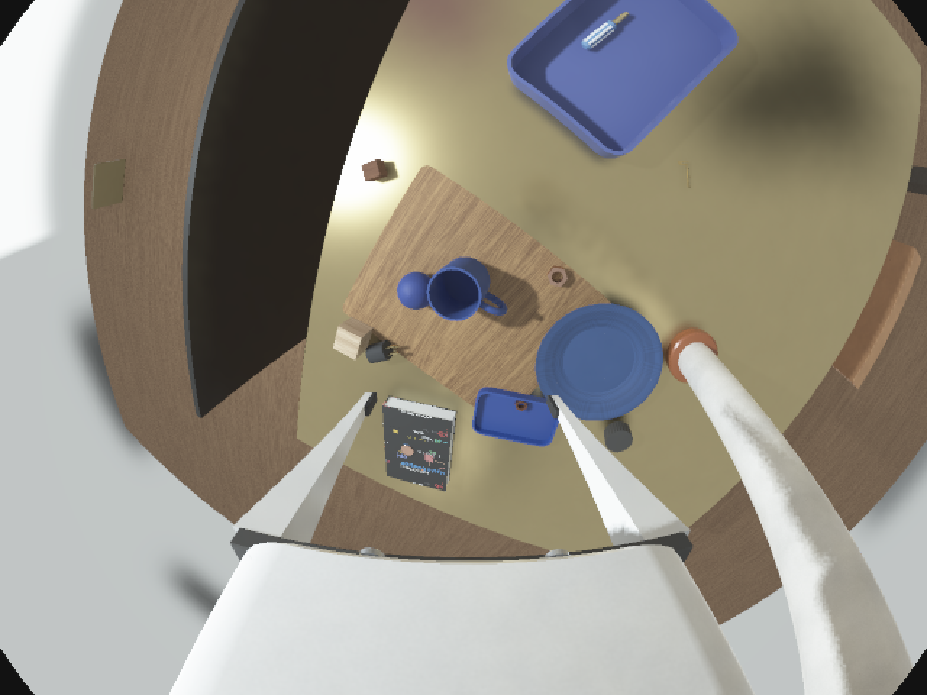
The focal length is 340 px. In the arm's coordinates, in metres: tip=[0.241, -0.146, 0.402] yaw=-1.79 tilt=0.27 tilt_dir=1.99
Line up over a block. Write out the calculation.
Block: at (374, 170)
Where the gripper would land: (517, 255)
Error right in the picture ≈ -0.206 m
Error up in the picture ≈ 0.123 m
Picture right, in the arm's axes = (cos(yaw), sin(yaw)) = (cos(-1.79), sin(-1.79)) = (-0.217, -0.976)
Picture up, in the arm's axes = (-sin(yaw), cos(yaw)) = (0.976, -0.217)
Move = error right × picture right + error up × picture up = -0.206 × (-0.217, -0.976) + 0.123 × (0.976, -0.217) = (0.165, 0.174) m
New position = tip + move = (0.241, -0.146) + (0.165, 0.174) = (0.406, 0.028) m
Length of the move = √(0.165² + 0.174²) = 0.240 m
Lined up before the move (within 0.02 m)? 0.240 ≥ 0.02, so no
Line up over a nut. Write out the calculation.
Nut: at (556, 270)
Where the gripper would land: (517, 255)
Error right in the picture ≈ 0.056 m
Error up in the picture ≈ -0.013 m
Picture right, in the arm's axes = (cos(yaw), sin(yaw)) = (cos(-1.79), sin(-1.79)) = (-0.217, -0.976)
Picture up, in the arm's axes = (-sin(yaw), cos(yaw)) = (0.976, -0.217)
Move = error right × picture right + error up × picture up = 0.056 × (-0.217, -0.976) + (-0.013) × (0.976, -0.217) = (-0.025, -0.052) m
New position = tip + move = (0.241, -0.146) + (-0.025, -0.052) = (0.216, -0.198) m
Length of the move = √((-0.025)² + (-0.052)²) = 0.058 m
Lined up before the move (within 0.02 m)? 0.058 ≥ 0.02, so no
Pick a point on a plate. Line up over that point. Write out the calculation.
Plate: at (600, 361)
Where the gripper would land: (517, 255)
Error right in the picture ≈ 0.143 m
Error up in the picture ≈ -0.150 m
Picture right, in the arm's axes = (cos(yaw), sin(yaw)) = (cos(-1.79), sin(-1.79)) = (-0.217, -0.976)
Picture up, in the arm's axes = (-sin(yaw), cos(yaw)) = (0.976, -0.217)
Move = error right × picture right + error up × picture up = 0.143 × (-0.217, -0.976) + (-0.150) × (0.976, -0.217) = (-0.177, -0.107) m
New position = tip + move = (0.241, -0.146) + (-0.177, -0.107) = (0.064, -0.253) m
Length of the move = √((-0.177)² + (-0.107)²) = 0.207 m
Lined up before the move (within 0.02 m)? 0.207 ≥ 0.02, so no
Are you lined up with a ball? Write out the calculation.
Ball: at (413, 290)
Where the gripper would land: (517, 255)
Error right in the picture ≈ -0.138 m
Error up in the picture ≈ -0.048 m
Picture right, in the arm's axes = (cos(yaw), sin(yaw)) = (cos(-1.79), sin(-1.79)) = (-0.217, -0.976)
Picture up, in the arm's axes = (-sin(yaw), cos(yaw)) = (0.976, -0.217)
Move = error right × picture right + error up × picture up = -0.138 × (-0.217, -0.976) + (-0.048) × (0.976, -0.217) = (-0.017, 0.145) m
New position = tip + move = (0.241, -0.146) + (-0.017, 0.145) = (0.224, -0.001) m
Length of the move = √((-0.017)² + 0.145²) = 0.146 m
Lined up (within 0.02 m)? 0.146 ≥ 0.02, so no
